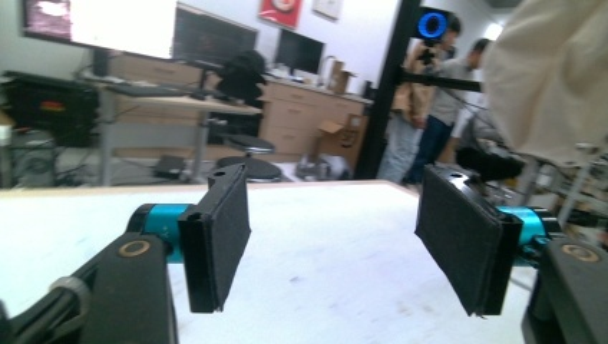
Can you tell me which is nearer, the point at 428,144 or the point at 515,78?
the point at 515,78

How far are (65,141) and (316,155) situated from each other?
240.8 centimetres

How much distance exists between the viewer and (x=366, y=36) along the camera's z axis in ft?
14.106

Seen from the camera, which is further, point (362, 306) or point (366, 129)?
point (366, 129)

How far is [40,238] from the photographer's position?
303mm

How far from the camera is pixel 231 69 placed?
174.7 centimetres

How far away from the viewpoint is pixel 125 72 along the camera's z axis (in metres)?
2.311

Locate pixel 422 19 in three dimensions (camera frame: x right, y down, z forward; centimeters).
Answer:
(51.5, -66.6, 134.9)

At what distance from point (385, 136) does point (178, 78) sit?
5.957ft

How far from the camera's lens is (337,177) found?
2735 mm

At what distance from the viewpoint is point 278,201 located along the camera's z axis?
53.7 centimetres

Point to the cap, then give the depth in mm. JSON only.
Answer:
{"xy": [551, 79], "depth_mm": 339}

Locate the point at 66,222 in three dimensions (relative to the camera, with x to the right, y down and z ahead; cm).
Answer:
(-25.9, 5.6, 33.6)

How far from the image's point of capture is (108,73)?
163.3 centimetres

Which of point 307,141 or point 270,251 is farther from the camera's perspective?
point 307,141

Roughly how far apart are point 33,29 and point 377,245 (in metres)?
1.687

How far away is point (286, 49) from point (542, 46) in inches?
137.12

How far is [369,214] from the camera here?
1.878 feet
